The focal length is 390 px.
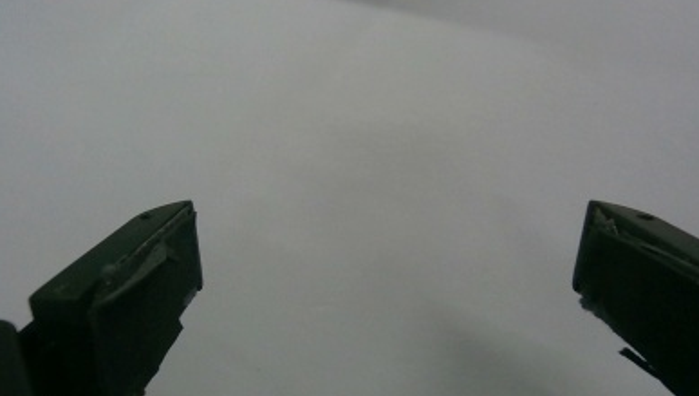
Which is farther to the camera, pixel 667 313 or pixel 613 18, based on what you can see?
pixel 613 18

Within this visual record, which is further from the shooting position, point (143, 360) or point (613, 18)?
point (613, 18)

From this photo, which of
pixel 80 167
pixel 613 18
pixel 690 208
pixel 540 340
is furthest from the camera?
pixel 613 18

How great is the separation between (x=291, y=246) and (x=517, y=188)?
0.317ft

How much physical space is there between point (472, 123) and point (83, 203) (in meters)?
0.181

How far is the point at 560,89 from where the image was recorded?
0.628ft

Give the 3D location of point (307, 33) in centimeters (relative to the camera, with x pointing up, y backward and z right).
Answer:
(9.5, -22.6, -2.4)

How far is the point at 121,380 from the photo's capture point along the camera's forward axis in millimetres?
64

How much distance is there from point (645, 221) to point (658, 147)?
12.4cm

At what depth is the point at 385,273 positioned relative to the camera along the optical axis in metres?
0.149

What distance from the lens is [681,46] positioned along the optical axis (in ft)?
0.662

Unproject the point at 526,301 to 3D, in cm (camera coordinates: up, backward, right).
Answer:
(-3.7, -14.1, 6.3)

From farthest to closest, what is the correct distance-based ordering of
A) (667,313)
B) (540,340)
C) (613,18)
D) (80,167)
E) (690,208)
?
1. (613,18)
2. (80,167)
3. (690,208)
4. (540,340)
5. (667,313)

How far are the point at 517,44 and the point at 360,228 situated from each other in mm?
139

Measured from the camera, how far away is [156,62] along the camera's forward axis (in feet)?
0.732

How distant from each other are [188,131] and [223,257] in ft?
0.240

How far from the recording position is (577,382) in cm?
12.6

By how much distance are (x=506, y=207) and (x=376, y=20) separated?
0.136 metres

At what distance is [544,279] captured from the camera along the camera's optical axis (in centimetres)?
14.4

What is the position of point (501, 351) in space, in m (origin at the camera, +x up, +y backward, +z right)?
(-0.052, -0.133, 0.051)

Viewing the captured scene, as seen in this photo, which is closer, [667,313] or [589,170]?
[667,313]

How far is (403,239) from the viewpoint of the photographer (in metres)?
0.156

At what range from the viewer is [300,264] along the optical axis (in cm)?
15.3
